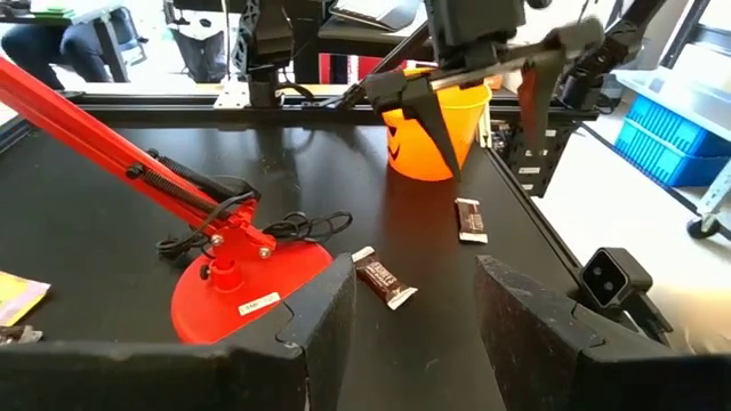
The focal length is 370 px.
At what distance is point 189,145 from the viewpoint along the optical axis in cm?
56.3

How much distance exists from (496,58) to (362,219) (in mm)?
234

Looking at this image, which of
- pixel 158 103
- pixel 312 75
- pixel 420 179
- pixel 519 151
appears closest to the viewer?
pixel 420 179

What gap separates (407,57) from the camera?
62.5cm

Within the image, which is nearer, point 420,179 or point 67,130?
point 67,130

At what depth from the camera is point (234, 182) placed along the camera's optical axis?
292 mm

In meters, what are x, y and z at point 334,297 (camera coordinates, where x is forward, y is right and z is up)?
(0.076, -0.007, -0.018)

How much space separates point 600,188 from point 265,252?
2.224 metres

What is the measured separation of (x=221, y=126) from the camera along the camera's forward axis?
616 millimetres

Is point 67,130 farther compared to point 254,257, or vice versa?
point 254,257

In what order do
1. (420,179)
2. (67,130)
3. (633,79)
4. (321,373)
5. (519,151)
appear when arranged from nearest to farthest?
(321,373)
(67,130)
(420,179)
(519,151)
(633,79)

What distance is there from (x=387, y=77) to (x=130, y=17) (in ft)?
7.911

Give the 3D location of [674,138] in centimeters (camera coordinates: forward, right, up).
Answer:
(204.9, 171.2, 39.5)

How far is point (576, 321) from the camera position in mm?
65

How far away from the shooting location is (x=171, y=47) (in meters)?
2.783

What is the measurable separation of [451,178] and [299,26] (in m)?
0.638

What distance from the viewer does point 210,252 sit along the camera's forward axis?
35.2 centimetres

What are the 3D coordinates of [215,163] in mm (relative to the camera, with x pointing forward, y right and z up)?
(527, -219, 65)

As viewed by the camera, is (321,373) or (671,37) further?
(671,37)

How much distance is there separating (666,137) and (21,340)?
8.952ft

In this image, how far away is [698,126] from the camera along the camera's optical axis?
1.923m

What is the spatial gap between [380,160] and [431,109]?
0.263 metres

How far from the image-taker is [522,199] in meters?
0.500
